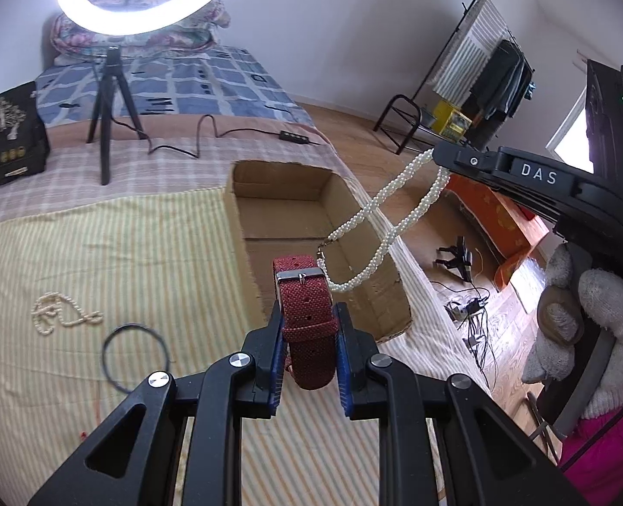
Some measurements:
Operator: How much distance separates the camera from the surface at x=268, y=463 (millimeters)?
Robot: 185 mm.
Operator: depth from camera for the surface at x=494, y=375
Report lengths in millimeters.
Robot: 805 mm.
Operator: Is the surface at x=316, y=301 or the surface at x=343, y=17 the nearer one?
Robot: The surface at x=316, y=301.
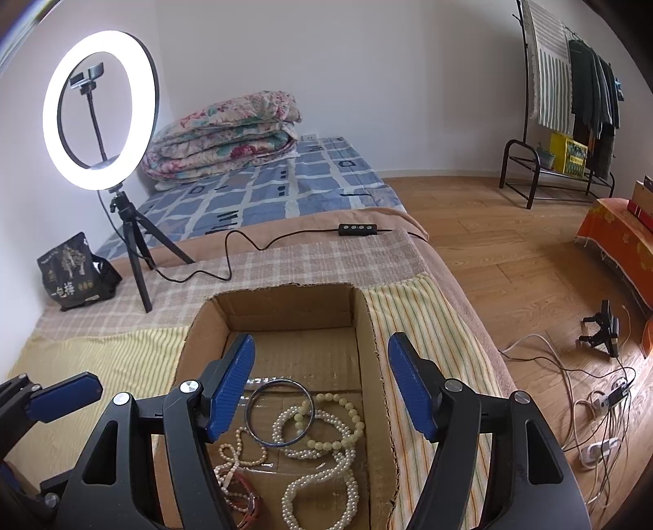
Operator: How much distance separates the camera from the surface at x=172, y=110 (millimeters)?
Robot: 1129 mm.
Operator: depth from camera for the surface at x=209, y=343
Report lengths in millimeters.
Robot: 244 mm.
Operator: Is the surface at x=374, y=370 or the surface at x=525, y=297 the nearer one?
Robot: The surface at x=374, y=370.
